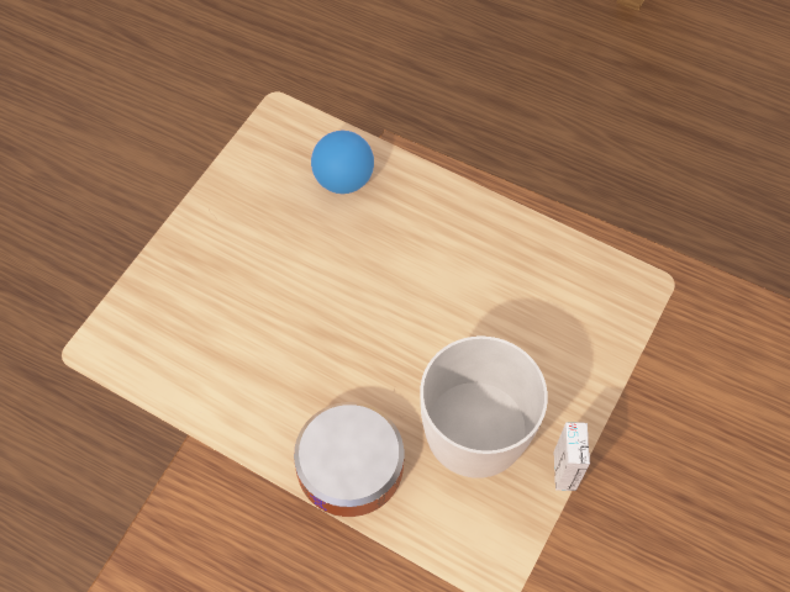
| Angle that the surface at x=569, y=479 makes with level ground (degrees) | 90 |
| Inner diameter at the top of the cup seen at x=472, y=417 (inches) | 4 |
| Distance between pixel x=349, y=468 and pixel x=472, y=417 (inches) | 5 |
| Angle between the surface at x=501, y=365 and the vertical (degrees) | 5 |
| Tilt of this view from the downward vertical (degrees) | 28 |
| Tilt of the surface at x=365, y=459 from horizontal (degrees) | 0 |
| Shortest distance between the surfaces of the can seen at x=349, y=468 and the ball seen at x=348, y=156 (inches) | 8 |
